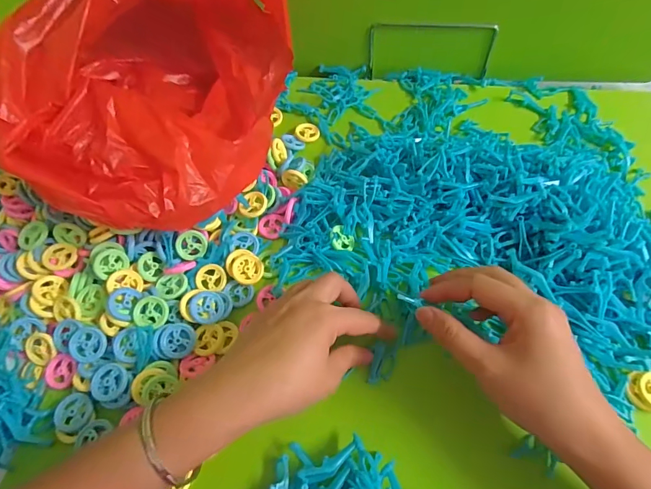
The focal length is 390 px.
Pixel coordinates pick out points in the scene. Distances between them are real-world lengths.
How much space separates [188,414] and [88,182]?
8.15 inches

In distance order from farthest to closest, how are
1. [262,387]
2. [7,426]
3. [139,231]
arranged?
1. [139,231]
2. [7,426]
3. [262,387]

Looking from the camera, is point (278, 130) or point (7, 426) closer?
point (7, 426)

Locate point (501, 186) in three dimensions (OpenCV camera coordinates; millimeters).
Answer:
(173, -57, 386)

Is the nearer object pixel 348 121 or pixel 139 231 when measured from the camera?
pixel 139 231

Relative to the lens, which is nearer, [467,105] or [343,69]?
[467,105]

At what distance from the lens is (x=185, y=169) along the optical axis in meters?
0.316

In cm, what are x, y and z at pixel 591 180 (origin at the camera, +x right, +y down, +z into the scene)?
(25.4, -6.1, 37.6)

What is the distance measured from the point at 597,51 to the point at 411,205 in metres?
0.403

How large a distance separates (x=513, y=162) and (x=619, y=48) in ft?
0.989

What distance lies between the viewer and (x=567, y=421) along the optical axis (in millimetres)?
231

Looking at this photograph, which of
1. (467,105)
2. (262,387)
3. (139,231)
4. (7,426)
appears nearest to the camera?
(262,387)

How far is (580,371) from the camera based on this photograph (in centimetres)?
24.0

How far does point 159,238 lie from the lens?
1.246 feet

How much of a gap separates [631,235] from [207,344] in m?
0.386

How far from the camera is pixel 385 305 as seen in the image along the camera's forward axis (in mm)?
362

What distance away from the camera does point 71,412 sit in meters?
0.318

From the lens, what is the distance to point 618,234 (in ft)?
1.149

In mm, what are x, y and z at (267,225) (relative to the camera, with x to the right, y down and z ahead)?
(-61, -20, 414)

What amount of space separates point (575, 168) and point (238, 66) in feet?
1.176

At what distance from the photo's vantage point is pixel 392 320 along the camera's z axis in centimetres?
35.3

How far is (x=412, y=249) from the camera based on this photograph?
38.4 cm

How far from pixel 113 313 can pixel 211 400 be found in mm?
150
